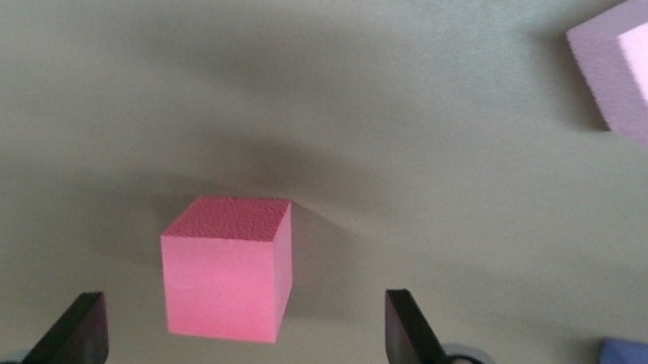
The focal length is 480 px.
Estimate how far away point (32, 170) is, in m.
0.324
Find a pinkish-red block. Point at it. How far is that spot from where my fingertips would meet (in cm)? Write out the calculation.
Where the fingertips would meet: at (247, 296), depth ≈ 16.4 cm
Pinkish-red block: at (228, 249), depth ≈ 24.0 cm
Forward = object depth - fingertip depth = 24.0 - 16.4 = 7.6 cm
Right of the fingertips ≈ -1.5 cm
Down from the fingertips ≈ 0.4 cm
Total distance = sqrt(forward^2 + right^2 + down^2) = sqrt(7.6^2 + (-1.5)^2 + 0.4^2) = 7.8 cm
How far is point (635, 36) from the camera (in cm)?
19.0
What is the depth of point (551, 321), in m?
0.272
